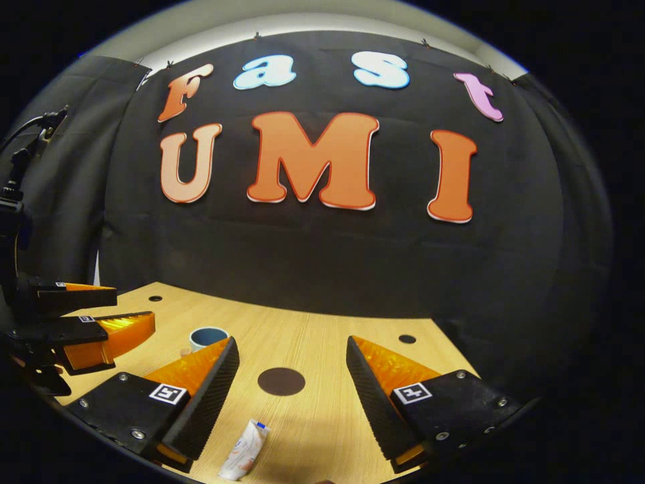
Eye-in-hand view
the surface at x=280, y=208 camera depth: 58cm
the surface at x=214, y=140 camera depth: 55cm
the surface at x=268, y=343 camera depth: 45cm
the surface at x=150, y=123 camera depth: 54cm
